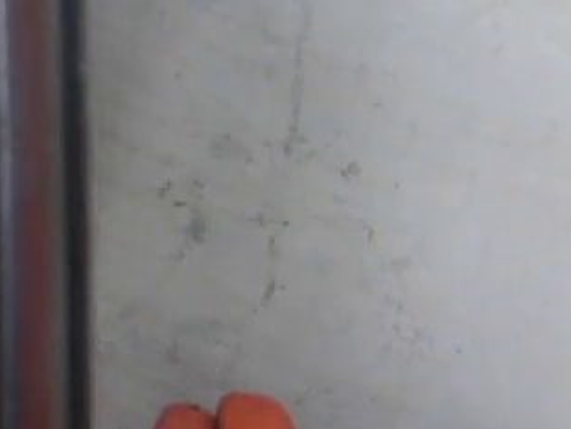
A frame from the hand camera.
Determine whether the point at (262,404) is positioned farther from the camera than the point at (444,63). no
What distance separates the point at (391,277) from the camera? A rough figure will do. around 17 centimetres
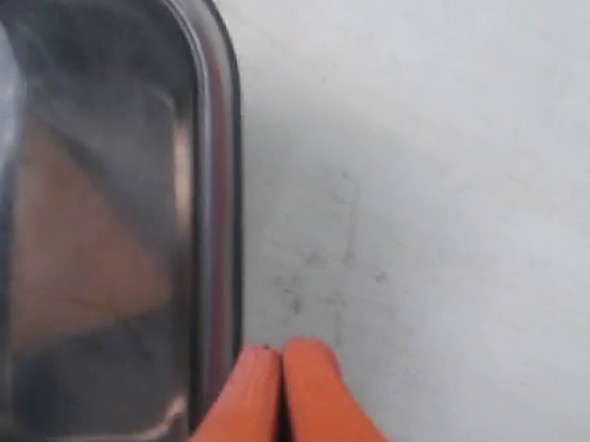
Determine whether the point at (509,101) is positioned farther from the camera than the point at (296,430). yes
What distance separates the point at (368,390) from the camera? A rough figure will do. around 22 centimetres
